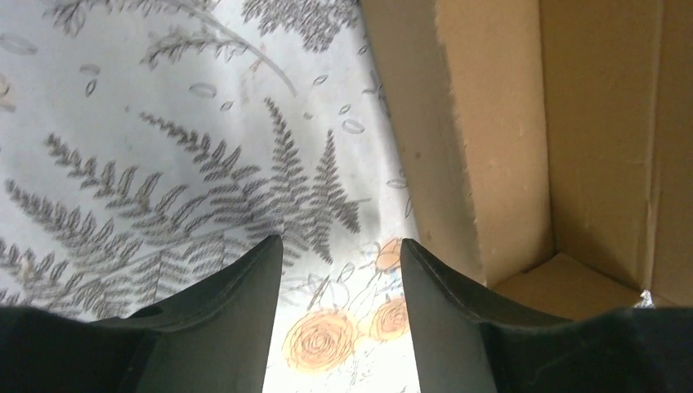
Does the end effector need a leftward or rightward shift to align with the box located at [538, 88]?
right

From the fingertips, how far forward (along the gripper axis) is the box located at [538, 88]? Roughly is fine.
0.08 m

